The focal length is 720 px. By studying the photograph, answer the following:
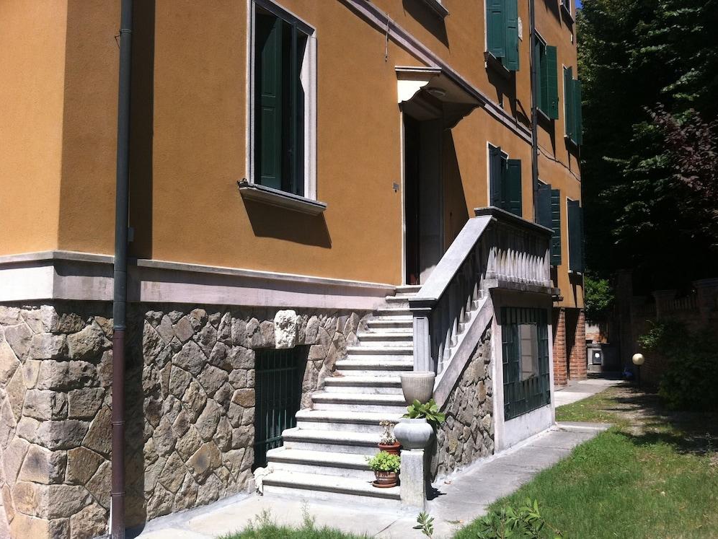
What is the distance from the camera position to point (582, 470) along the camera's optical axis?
7.39 meters

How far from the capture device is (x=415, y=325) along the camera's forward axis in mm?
6879

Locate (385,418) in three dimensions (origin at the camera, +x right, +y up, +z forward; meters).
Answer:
(0.25, -1.43, 6.91)

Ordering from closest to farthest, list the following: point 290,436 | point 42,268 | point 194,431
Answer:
point 42,268 < point 194,431 < point 290,436

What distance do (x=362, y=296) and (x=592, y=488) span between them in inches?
141

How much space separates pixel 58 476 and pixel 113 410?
22.8 inches

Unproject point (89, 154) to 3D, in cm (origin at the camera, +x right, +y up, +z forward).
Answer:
(-204, 87, 541)

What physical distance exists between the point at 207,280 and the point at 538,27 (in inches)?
524

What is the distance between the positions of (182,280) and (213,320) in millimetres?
511

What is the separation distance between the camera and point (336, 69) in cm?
866

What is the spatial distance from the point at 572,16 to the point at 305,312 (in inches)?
641

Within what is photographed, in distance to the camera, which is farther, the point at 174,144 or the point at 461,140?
the point at 461,140

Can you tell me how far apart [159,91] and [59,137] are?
1132 mm

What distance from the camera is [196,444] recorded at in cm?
613

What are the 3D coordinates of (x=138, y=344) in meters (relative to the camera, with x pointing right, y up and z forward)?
(-1.74, -0.59, 5.66)

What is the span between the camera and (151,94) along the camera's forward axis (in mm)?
5996

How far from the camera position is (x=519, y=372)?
949 centimetres

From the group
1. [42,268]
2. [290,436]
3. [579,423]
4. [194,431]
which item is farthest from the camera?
[579,423]

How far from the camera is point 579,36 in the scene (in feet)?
93.4

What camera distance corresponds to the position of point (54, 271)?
5.03m

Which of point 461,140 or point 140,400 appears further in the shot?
point 461,140

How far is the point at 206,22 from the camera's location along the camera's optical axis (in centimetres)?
663

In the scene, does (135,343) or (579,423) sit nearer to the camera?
(135,343)
